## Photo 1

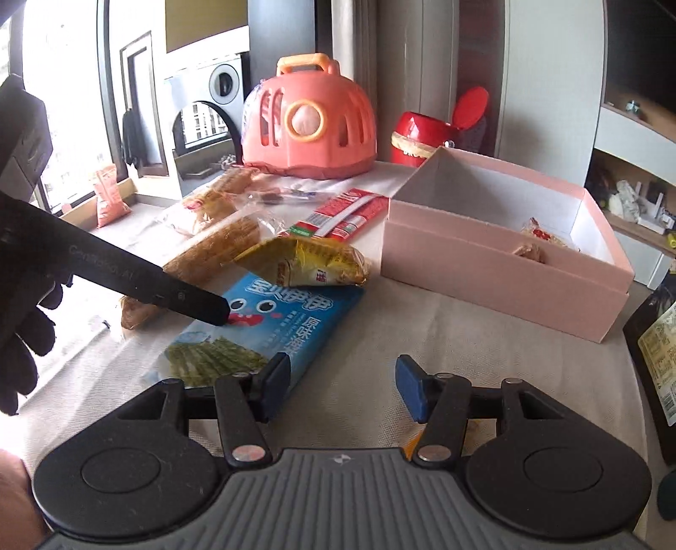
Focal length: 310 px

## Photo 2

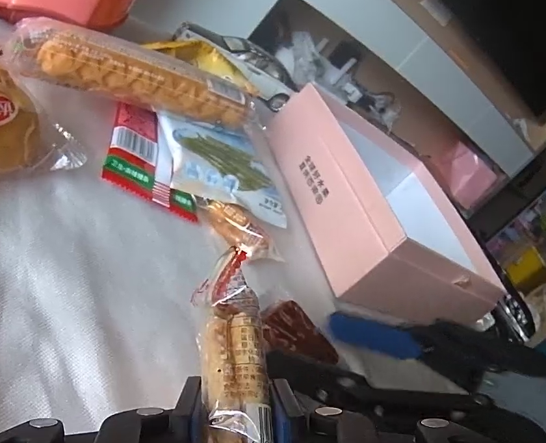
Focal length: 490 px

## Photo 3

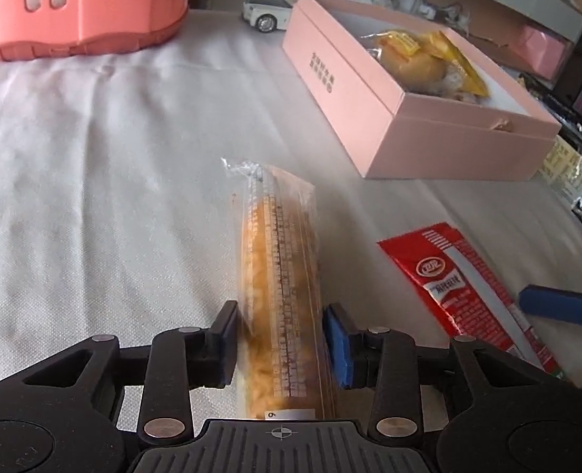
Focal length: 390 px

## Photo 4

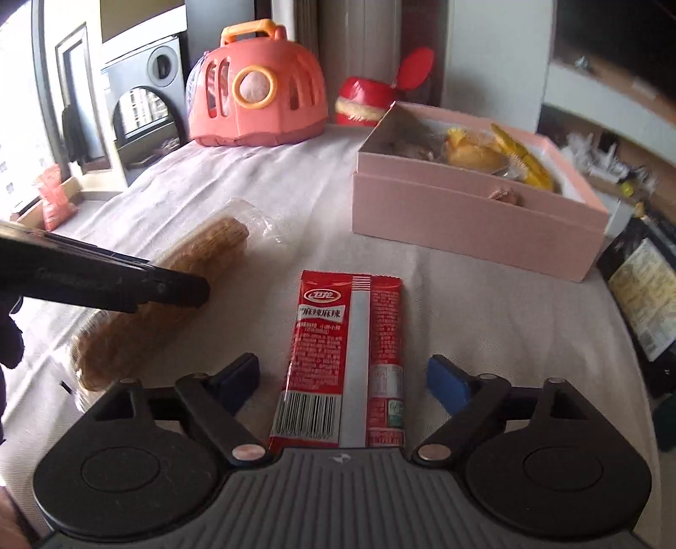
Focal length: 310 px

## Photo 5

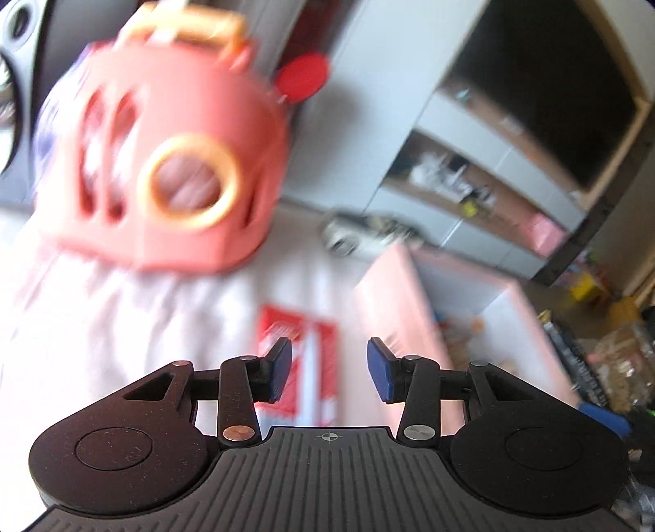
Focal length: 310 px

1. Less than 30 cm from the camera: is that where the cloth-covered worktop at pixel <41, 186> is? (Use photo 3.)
yep
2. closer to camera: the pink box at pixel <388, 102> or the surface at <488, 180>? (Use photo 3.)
the pink box at pixel <388, 102>
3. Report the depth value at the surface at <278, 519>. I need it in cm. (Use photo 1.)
around 4 cm
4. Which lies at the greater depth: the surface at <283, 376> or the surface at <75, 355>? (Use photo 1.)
the surface at <75, 355>
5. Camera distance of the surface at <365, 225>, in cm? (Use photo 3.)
around 23 cm
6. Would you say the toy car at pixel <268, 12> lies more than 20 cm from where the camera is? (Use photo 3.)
yep
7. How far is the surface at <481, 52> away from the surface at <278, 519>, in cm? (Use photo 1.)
around 157 cm
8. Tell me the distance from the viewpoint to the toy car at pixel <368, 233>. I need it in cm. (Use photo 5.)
around 34 cm
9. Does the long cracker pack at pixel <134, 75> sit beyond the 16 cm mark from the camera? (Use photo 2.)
yep
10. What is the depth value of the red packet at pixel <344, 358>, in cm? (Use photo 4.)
around 15 cm
